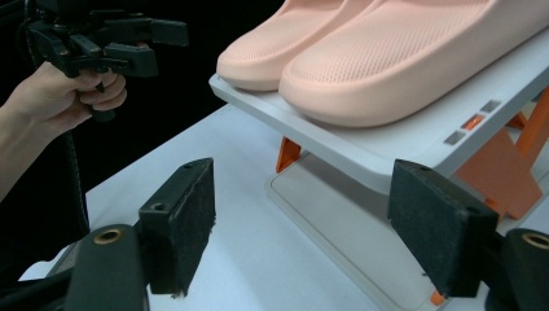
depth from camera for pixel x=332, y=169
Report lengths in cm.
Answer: 36.8 centimeters
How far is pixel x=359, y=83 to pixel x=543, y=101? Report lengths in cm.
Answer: 12.0 centimeters
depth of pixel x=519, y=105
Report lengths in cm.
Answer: 13.3 centimeters
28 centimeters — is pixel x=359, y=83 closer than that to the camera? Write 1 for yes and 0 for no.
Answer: 1
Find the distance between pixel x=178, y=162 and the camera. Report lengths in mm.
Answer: 528 millimeters
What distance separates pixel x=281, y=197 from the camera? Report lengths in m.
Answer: 0.359 meters
